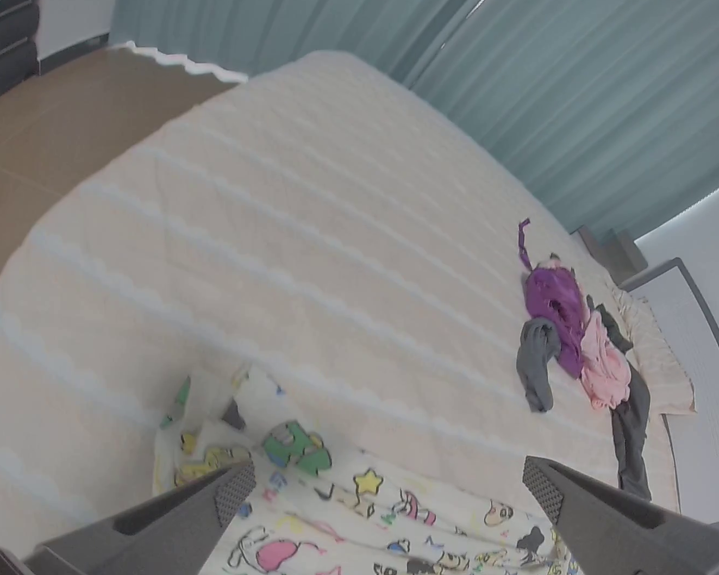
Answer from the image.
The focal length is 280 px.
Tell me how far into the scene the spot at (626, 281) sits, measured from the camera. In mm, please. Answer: about 1346 millimeters
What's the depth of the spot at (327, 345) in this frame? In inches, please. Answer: about 9.8 inches
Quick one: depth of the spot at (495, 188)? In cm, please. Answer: about 79.4 centimeters
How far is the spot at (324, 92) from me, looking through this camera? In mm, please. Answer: about 566 millimeters
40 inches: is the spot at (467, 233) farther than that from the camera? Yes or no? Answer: no
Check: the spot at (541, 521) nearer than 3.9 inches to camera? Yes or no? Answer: no
